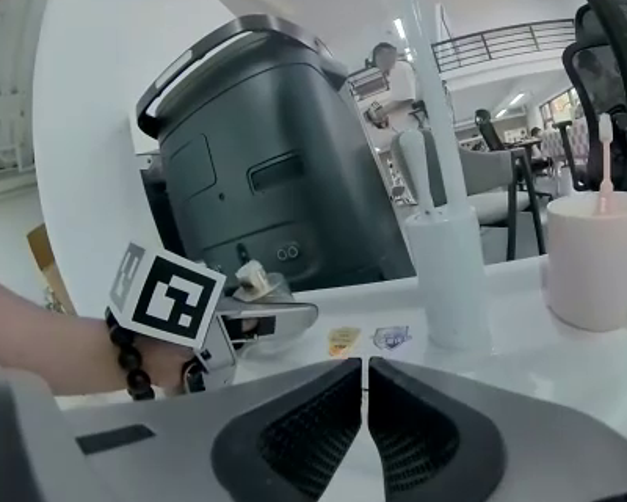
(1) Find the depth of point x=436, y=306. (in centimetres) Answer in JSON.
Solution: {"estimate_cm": 16.8}
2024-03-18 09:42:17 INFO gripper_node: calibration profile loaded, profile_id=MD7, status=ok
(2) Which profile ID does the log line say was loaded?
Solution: The log line says the profile ID is MD7.
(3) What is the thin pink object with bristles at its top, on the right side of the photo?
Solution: A toothbrush
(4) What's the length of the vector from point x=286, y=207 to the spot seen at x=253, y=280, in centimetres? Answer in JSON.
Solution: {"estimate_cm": 23.5}
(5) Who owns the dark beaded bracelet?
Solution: The photo can't tell me that.
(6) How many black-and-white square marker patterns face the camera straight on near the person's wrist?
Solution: There is one.
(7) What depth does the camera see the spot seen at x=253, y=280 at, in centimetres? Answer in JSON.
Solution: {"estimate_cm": 26.7}
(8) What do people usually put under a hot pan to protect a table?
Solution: A trivet or heatproof mat
